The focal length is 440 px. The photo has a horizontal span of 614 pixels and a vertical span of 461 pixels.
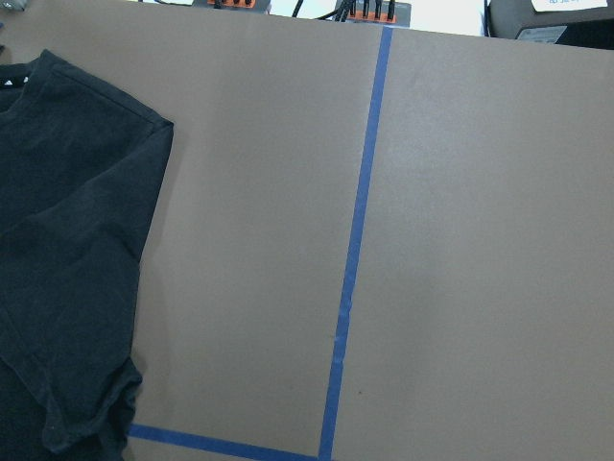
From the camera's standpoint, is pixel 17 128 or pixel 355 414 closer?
pixel 355 414

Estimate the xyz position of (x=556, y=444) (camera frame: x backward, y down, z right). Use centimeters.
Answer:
(-33.7, 16.4, 19.0)

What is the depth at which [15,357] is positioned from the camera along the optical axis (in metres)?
0.366

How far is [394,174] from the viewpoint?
1.311 ft

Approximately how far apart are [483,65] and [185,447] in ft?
1.403

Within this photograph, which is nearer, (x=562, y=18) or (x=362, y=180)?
(x=362, y=180)

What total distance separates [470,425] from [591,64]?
35.0cm

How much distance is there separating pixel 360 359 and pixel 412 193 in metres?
0.150

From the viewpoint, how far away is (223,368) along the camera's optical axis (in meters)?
0.361

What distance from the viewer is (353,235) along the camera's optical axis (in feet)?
1.266

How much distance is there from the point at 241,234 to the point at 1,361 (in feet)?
0.743

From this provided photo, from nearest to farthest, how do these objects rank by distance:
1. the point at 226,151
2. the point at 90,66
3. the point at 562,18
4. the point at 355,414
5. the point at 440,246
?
the point at 355,414, the point at 440,246, the point at 226,151, the point at 90,66, the point at 562,18

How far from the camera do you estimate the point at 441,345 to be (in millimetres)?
359

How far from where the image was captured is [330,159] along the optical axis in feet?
1.331

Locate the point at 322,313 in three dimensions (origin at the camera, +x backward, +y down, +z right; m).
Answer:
(-0.369, 0.070, 0.012)

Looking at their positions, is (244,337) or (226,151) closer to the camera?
(244,337)

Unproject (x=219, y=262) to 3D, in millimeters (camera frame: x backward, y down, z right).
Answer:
(-385, 29, -77)

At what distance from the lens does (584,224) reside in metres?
0.382

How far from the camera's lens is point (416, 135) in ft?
1.342

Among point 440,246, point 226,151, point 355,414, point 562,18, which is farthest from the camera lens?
point 562,18

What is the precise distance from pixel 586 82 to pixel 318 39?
259 millimetres

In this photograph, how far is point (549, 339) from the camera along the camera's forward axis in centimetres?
35.7

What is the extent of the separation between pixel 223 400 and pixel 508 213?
0.287 metres
